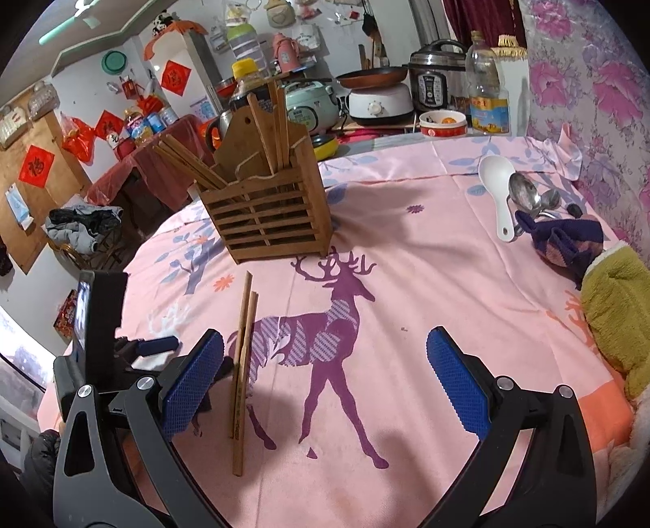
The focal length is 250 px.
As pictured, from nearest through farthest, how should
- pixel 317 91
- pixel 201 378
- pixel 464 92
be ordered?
pixel 201 378
pixel 464 92
pixel 317 91

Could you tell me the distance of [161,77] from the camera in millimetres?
1588

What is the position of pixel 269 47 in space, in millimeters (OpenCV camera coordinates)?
(-489, -1845, 1548)

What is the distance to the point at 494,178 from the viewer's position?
0.311 m

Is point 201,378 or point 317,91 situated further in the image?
point 317,91

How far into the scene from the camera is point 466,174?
36.4cm

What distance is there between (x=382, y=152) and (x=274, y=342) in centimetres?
44.3

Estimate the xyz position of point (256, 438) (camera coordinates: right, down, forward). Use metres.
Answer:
(-0.056, 0.144, 0.157)

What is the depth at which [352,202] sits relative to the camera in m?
0.385

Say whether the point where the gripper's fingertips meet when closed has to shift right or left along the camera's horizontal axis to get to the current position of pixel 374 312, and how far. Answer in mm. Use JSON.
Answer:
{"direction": "right", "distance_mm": 43}

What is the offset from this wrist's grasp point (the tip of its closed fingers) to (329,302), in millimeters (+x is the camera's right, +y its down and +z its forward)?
(3, 7, 117)

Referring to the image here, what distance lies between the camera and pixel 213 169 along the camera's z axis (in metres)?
0.305

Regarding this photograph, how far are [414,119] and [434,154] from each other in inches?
14.53

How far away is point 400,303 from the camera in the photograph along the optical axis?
217 mm

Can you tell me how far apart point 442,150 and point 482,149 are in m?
0.089

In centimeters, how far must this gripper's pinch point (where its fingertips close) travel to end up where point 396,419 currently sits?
9.1

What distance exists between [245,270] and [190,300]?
9.2 cm

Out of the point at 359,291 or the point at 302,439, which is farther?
the point at 359,291

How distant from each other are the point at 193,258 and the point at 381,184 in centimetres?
34.7

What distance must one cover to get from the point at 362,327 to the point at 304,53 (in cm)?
229.7

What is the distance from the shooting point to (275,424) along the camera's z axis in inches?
6.47

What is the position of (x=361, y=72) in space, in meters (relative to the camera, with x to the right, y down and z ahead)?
(0.136, -0.705, 0.746)

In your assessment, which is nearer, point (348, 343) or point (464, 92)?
point (348, 343)

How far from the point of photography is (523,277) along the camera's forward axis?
0.627 feet

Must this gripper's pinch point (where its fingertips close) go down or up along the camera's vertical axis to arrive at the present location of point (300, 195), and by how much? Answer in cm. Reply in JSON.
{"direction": "up", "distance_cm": 10.5}

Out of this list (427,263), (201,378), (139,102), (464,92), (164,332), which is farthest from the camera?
(139,102)

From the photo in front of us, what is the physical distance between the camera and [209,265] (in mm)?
361
